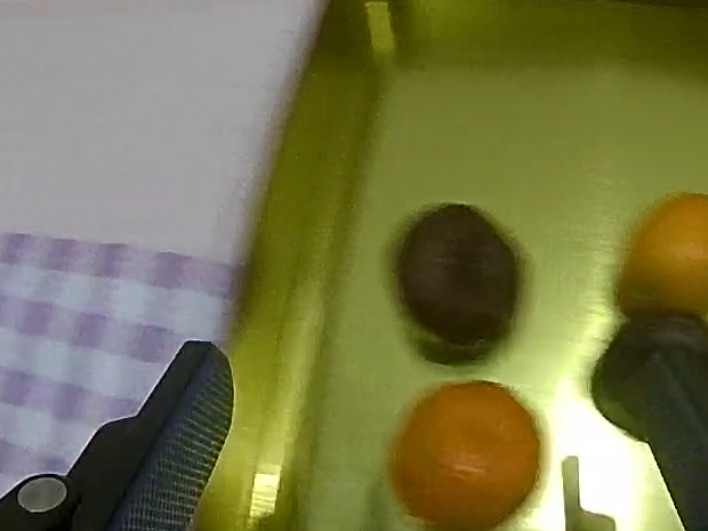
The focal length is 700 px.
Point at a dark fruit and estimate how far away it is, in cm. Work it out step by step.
Pixel: (460, 280)
Edge pixels: (421, 213), (496, 347)
Apparent span = √((496 - 421)² + (347 - 213)²) = 154 px
True span ≈ 4.3 cm
Distance from the camera = focal length · true span / apparent span = 700 · 4.3 / 154 = 19.5 cm
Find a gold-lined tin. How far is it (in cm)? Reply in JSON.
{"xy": [318, 126], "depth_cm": 21.9}
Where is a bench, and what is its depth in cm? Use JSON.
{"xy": [66, 103], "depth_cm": 27.5}
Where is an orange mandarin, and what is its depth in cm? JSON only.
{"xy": [466, 457], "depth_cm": 15.9}
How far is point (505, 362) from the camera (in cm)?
20.3
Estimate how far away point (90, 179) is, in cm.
25.2
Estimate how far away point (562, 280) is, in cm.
21.4
